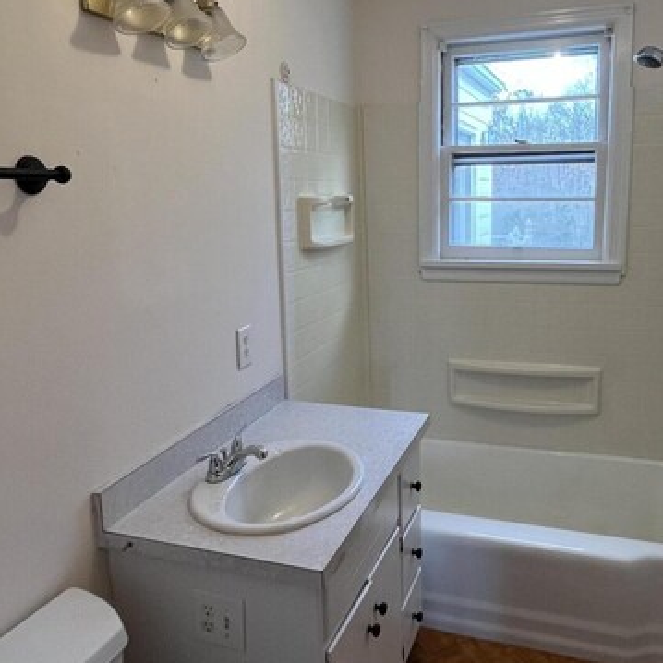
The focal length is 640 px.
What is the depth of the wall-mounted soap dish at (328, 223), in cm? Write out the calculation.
Edge pixels: (325, 195), (325, 252)
Actual size ≈ 21.5 cm
Size in pixels = 252 - 195 = 57 px
Depth = focal length * actual size / size in pixels = 640 * 21.5 / 57 = 241.4 cm
